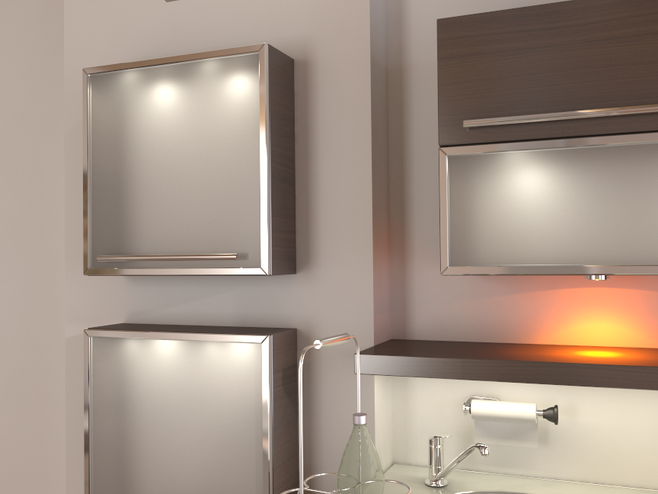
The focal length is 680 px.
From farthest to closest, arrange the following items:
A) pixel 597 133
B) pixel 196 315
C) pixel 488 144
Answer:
pixel 196 315
pixel 488 144
pixel 597 133

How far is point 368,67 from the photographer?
1.80 meters

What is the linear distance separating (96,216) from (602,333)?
1420 millimetres

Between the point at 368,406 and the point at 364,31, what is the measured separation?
1002 millimetres

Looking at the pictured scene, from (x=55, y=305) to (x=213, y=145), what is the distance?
101 cm

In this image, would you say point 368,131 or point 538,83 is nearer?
point 538,83

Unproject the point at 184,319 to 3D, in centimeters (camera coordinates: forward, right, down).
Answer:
(202, -43, 22)

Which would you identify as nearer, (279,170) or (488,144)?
(488,144)

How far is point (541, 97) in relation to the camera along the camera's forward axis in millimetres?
1468

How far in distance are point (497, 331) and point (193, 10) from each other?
1283 millimetres

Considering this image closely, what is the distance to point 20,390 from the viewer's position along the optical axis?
8.12ft

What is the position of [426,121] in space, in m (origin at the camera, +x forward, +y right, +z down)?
(1.89, 0.28, -0.35)

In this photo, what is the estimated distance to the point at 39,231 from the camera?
245 cm

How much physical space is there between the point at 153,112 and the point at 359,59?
0.58 meters

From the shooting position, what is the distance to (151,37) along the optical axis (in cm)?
208

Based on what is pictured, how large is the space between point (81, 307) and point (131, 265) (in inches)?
15.2

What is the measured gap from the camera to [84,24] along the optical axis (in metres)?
2.18

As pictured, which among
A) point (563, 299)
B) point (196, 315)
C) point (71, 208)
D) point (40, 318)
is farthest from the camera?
point (40, 318)

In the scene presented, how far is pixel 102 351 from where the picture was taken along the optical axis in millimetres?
1940

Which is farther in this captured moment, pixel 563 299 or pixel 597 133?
pixel 563 299

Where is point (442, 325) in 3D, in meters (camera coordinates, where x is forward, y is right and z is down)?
(1.87, 0.31, 0.22)

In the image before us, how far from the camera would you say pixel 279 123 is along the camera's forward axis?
180cm

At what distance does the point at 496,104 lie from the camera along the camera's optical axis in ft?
4.94
